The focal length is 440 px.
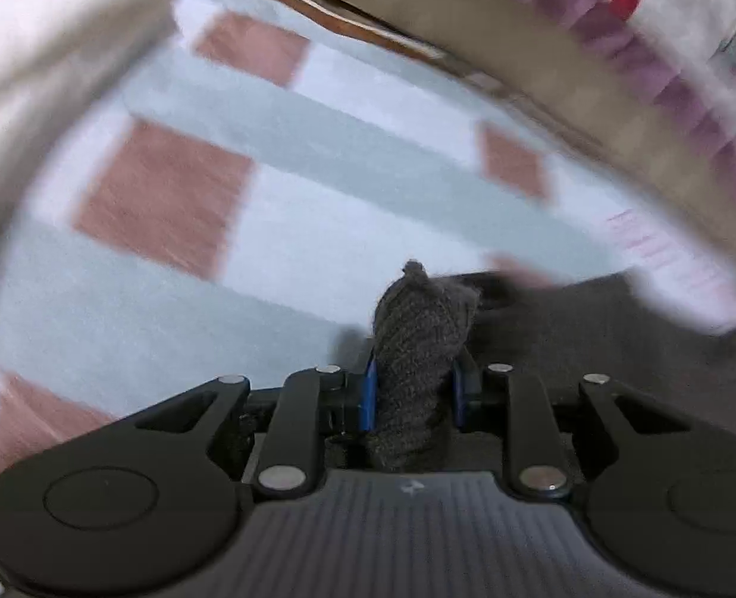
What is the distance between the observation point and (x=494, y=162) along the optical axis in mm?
303

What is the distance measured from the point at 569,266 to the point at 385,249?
149 millimetres

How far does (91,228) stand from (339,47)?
21.9 cm

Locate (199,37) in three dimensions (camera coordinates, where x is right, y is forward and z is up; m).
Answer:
(-0.107, 0.222, 0.154)

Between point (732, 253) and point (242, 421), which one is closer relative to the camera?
point (242, 421)

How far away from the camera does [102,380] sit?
0.133m

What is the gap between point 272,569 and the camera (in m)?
0.049

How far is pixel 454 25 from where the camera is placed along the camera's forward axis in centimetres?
32.0

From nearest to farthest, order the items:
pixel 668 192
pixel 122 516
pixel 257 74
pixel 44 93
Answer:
pixel 122 516 < pixel 44 93 < pixel 257 74 < pixel 668 192

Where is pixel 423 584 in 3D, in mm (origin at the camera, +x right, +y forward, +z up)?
(6, 46, -35)

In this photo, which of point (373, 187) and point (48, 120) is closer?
point (48, 120)

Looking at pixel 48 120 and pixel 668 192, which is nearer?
pixel 48 120

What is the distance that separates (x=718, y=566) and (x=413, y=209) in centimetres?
22.3

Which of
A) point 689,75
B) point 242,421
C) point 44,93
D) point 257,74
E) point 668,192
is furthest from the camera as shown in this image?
point 668,192

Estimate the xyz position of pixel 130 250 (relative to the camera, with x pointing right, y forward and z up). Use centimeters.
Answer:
(-9.4, 15.7, 1.7)

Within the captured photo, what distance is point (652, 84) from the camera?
0.320 meters

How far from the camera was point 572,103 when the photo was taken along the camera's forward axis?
1.206ft

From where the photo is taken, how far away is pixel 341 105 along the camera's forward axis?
252 mm

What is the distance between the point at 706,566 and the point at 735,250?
0.690 meters

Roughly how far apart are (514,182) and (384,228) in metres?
0.134

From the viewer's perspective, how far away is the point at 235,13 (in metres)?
0.247

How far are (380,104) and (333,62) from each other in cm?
4.6

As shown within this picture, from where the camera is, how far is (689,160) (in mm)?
390
